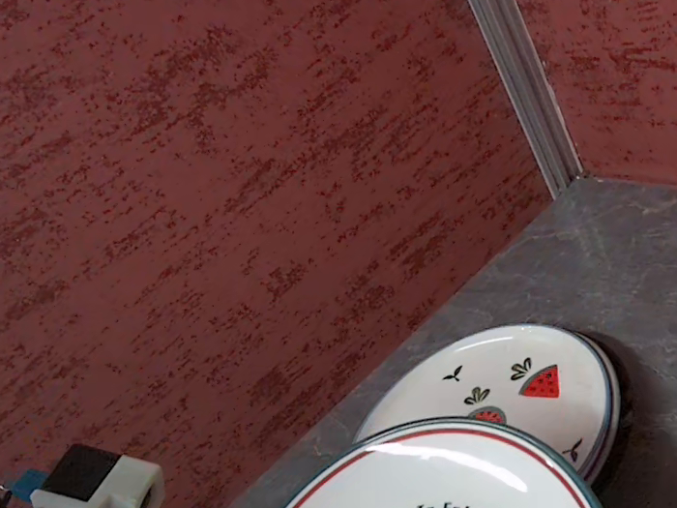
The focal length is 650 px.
- depth at the point at (442, 106): 733 millimetres
- camera range to the point at (285, 116): 675 millimetres
- viewer distance to the point at (132, 168): 634 millimetres
- the point at (167, 305) observed depth: 658 millimetres
- real distance the point at (285, 116) to the point at (242, 507): 345 millimetres
- range the point at (179, 404) to the point at (442, 106): 392 millimetres
- direct distance the point at (104, 323)–the point at (132, 168): 127 millimetres
- the point at (179, 404) z-depth: 672 millimetres
